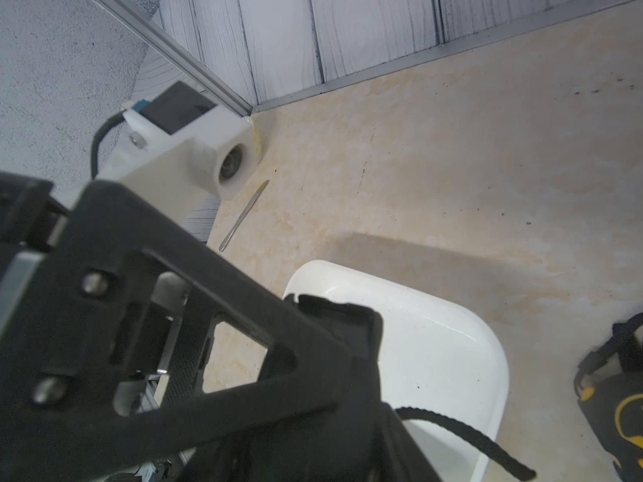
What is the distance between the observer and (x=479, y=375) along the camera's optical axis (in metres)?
0.26

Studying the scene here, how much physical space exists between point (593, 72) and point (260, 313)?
38.1cm

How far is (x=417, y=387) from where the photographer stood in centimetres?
28.6

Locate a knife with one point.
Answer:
(244, 215)

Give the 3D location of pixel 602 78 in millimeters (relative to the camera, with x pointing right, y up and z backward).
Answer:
(256, 138, -272)

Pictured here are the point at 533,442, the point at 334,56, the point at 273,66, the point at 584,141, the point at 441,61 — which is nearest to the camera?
the point at 533,442

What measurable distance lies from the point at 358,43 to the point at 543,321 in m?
0.44

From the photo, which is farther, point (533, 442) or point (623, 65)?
point (623, 65)

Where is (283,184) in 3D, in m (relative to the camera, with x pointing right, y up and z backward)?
(-0.077, 0.101, -0.534)

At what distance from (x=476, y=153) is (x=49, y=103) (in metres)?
0.69

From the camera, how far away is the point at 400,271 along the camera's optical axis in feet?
1.10

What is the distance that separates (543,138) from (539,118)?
23 mm

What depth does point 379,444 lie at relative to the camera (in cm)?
6.3

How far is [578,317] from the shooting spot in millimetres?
231

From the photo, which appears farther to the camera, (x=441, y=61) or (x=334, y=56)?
(x=334, y=56)

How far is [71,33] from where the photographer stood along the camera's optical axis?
0.48 meters

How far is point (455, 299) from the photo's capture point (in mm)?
289

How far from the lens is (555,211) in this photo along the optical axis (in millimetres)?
262
